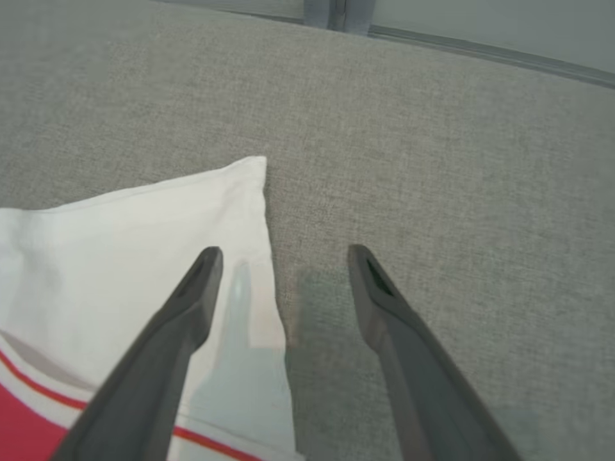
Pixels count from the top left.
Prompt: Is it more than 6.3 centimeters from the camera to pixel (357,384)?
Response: Yes.

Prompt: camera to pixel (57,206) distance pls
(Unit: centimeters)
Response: 14.0 centimeters.

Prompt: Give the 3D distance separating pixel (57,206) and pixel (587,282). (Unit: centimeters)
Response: 24.3 centimeters.

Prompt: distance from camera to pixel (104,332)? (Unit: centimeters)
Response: 12.6 centimeters.

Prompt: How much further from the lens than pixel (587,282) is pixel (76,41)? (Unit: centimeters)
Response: 3.0 centimeters.

